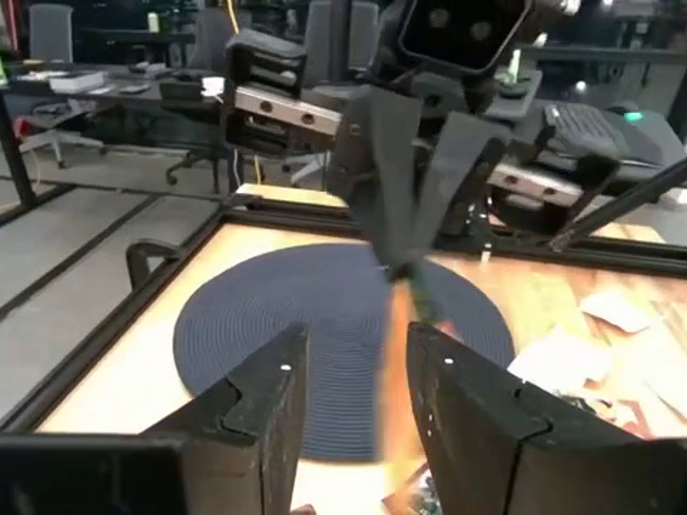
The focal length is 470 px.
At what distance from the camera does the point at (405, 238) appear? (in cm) It's about 17.8 cm away.
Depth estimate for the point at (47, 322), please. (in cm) Close to 183.4 cm.
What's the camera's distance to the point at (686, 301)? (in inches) Approximately 24.5 in.
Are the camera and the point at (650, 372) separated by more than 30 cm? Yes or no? Yes
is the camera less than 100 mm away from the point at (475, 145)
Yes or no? No
